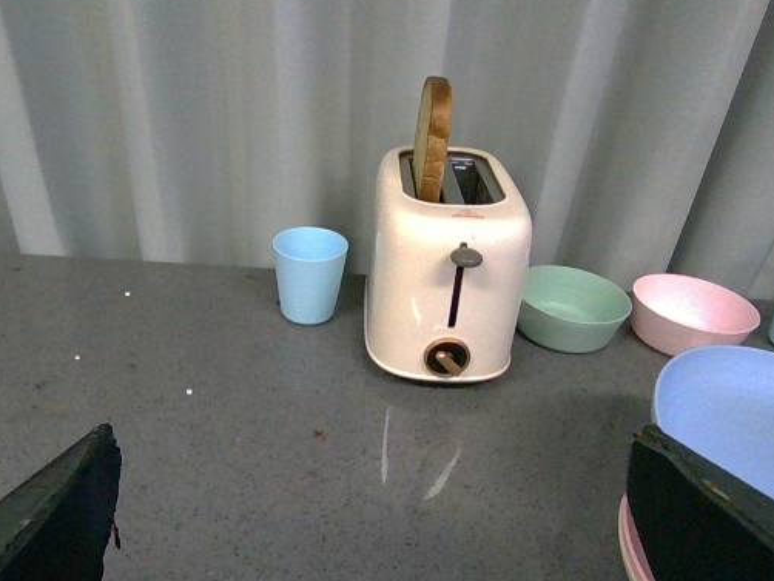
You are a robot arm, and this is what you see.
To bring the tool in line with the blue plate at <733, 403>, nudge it right.
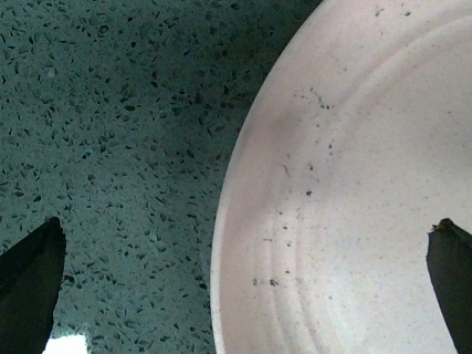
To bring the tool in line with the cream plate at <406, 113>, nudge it right.
